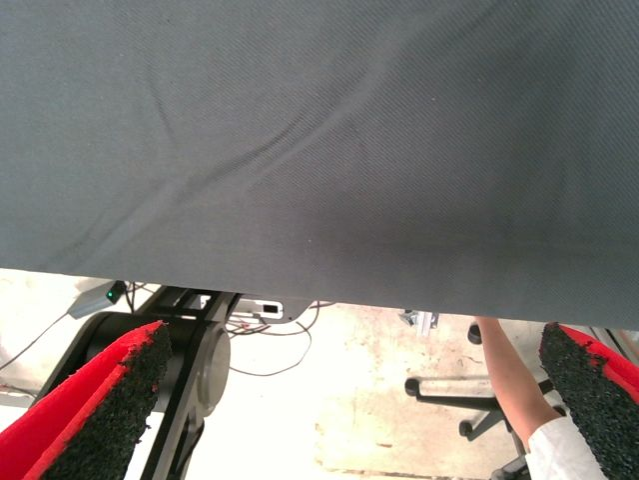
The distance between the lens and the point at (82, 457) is 6.2 centimeters.
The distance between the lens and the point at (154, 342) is 8.7 centimeters.
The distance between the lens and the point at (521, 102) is 13.9 centimeters.
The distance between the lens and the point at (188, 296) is 69.1 centimeters.
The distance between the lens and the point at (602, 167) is 15.0 centimeters.
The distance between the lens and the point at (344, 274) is 19.0 centimeters.
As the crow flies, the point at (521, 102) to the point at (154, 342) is 14.3 centimeters.
